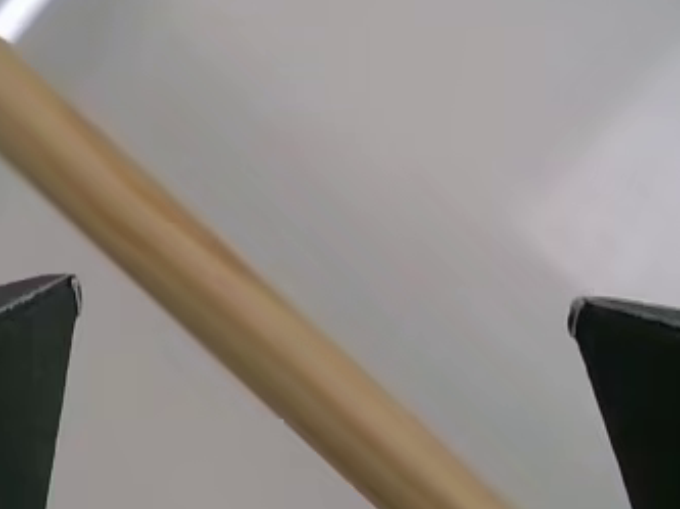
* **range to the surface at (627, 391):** 9.6 centimetres
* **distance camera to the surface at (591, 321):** 10.6 centimetres
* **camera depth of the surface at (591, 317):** 10.6 centimetres
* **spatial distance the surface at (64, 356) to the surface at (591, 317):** 6.7 centimetres
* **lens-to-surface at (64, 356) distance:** 9.8 centimetres
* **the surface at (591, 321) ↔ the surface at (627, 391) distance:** 1.2 centimetres
